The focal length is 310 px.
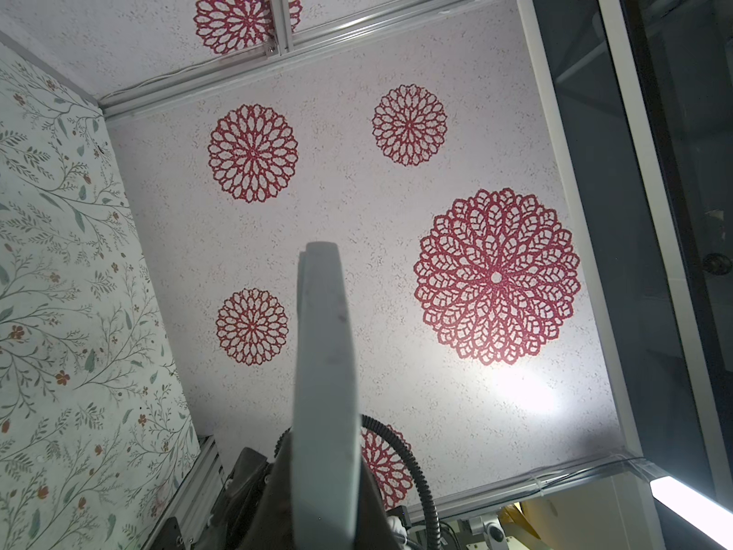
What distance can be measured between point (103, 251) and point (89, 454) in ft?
0.98

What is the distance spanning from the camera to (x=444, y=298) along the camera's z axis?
2.472 feet

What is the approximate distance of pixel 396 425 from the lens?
0.75 meters

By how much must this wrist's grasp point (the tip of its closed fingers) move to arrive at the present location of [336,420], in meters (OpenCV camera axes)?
(0.010, -0.024, -0.034)

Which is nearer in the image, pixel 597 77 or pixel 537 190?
pixel 537 190

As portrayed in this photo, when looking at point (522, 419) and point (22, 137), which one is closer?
point (22, 137)

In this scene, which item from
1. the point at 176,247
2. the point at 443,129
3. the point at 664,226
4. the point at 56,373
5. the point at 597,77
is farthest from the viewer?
the point at 597,77

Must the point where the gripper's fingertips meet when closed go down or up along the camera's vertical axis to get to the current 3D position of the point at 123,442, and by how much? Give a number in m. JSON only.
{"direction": "down", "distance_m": 0.185}

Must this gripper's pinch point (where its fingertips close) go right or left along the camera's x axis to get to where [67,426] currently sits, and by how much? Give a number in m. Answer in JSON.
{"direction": "left", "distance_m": 0.352}

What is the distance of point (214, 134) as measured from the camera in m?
0.66

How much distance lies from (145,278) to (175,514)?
16.01 inches

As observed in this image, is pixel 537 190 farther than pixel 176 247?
Yes

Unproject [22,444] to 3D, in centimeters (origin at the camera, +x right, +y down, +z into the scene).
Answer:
(-36.3, 16.9, 27.3)

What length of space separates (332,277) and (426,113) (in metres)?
0.75

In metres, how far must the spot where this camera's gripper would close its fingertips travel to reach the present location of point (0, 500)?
0.40

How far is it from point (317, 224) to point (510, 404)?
602 mm

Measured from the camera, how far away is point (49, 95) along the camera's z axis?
0.43 m

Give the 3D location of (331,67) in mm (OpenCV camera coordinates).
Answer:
(-84, -443, 693)

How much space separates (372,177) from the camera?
2.353 ft

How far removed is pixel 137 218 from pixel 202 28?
398 millimetres

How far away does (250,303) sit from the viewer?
69.0cm

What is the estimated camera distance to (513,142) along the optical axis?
0.76 meters

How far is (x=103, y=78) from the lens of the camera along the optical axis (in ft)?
1.79

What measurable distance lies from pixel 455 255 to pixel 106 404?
0.71 m

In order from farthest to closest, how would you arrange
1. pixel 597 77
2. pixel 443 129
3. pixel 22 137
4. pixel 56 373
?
pixel 597 77 → pixel 443 129 → pixel 22 137 → pixel 56 373

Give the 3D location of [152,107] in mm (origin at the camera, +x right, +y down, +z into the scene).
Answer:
(-482, -356, 626)

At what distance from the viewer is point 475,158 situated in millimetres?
749
